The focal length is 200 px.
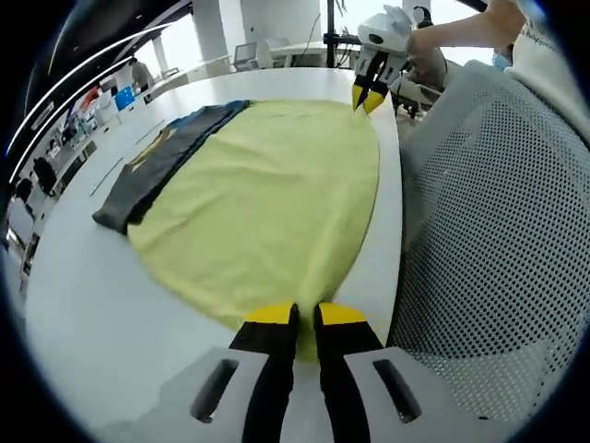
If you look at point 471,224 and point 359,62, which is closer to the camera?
point 471,224

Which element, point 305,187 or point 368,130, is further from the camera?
point 368,130

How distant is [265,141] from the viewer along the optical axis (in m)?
0.240

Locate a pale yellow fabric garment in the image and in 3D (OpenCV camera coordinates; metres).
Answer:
(267, 203), at (-0.033, -0.015, 0.177)

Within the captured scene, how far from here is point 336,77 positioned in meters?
0.452

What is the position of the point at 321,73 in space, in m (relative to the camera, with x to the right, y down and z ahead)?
(0.056, -0.459, 0.486)

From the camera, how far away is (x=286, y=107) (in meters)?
0.309

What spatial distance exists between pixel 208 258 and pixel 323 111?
281mm

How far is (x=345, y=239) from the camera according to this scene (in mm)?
152

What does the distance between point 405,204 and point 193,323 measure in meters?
0.223

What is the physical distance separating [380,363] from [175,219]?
20.8 cm

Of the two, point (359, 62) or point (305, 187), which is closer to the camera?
point (305, 187)

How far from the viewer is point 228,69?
2.613 metres

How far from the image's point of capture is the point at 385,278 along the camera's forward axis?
0.430 feet

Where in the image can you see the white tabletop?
(101, 314)

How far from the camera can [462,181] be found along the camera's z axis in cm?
11.8

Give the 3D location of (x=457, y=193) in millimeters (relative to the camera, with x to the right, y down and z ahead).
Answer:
(125, -21, 121)

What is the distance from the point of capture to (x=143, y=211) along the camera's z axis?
18.0cm

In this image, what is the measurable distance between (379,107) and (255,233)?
32.3cm
